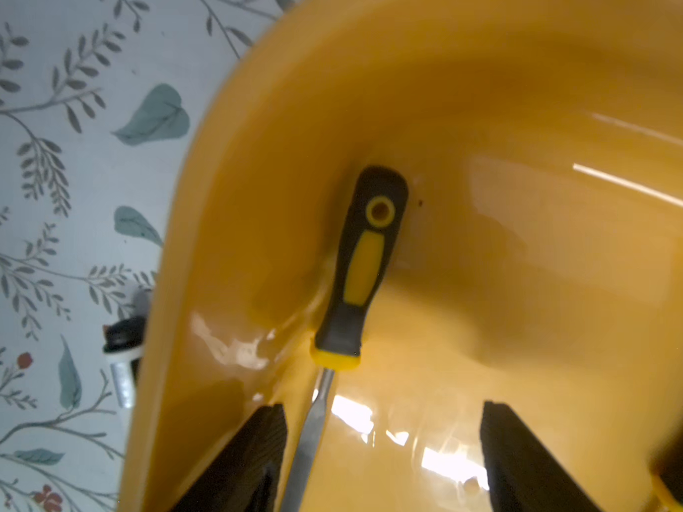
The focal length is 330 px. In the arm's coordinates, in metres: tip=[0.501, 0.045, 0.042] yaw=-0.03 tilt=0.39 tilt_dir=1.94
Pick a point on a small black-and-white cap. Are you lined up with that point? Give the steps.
Small black-and-white cap: pixel (122, 343)
Where the gripper would land: (389, 376)
Offset right in the image ≈ -0.097 m
Offset up in the image ≈ 0.010 m
Image right, in the arm's axes = (cos(yaw), sin(yaw)) = (cos(-0.03), sin(-0.03)) = (1.000, -0.030)
Image up, in the arm's axes = (-sin(yaw), cos(yaw)) = (0.030, 1.000)
Move = offset right × image right + offset up × image up = -0.097 × (1.000, -0.030) + 0.010 × (0.030, 1.000) = (-0.097, 0.013) m
Target = tip + move = (0.501, 0.045) + (-0.097, 0.013) = (0.404, 0.058) m
Distance to move = √((-0.097)² + 0.013²) = 0.098 m
Lined up (within 0.02 m)? 0.098 ≥ 0.02, so no
